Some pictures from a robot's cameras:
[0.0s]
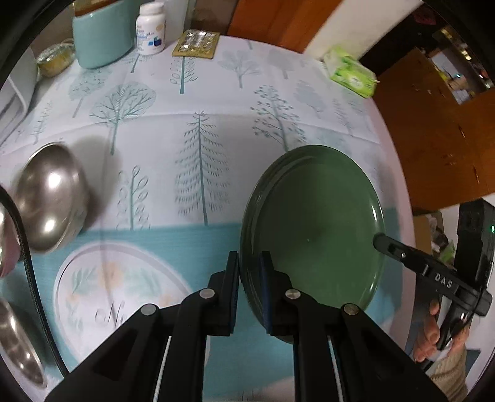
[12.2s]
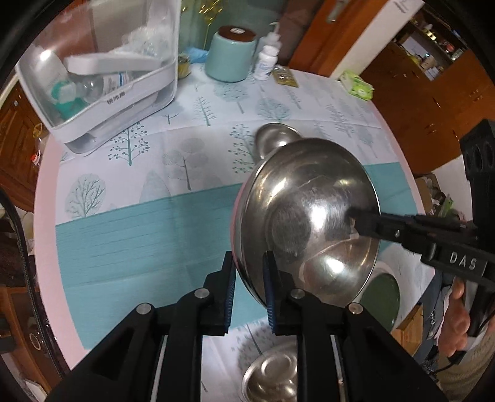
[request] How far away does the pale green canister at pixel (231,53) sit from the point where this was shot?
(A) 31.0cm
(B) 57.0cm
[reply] (A) 31.0cm
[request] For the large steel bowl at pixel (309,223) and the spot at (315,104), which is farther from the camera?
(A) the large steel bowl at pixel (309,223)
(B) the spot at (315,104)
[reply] (B) the spot at (315,104)
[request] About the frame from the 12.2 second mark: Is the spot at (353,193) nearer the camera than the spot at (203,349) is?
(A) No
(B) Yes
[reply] (B) Yes
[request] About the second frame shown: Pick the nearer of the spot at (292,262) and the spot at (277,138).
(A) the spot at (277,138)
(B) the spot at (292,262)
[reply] (B) the spot at (292,262)
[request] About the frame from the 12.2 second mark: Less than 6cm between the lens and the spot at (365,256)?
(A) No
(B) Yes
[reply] (A) No
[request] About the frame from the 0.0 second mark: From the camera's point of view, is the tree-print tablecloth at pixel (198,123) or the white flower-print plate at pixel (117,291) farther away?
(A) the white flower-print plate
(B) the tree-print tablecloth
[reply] (B) the tree-print tablecloth
